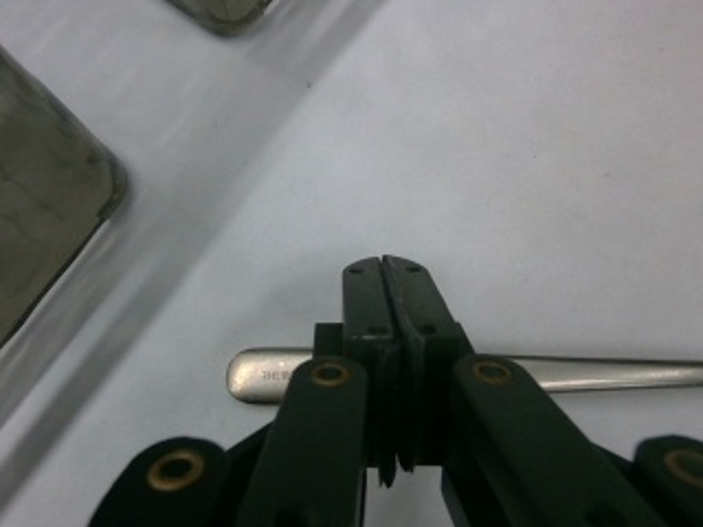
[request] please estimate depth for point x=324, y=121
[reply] Close to 4.9 in.
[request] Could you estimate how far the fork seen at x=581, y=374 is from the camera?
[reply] That's 4.4 in.
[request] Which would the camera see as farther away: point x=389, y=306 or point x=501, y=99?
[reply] Point x=501, y=99 sits farther back.
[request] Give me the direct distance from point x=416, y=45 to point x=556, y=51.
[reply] Estimated: 1.5 in.
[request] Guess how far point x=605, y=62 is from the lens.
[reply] I'd say 5.1 in.
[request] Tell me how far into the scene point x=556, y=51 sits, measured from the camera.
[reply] 5.1 in.
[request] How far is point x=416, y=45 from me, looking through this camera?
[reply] Roughly 5.1 in.
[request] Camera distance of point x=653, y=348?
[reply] About 4.5 in from the camera.
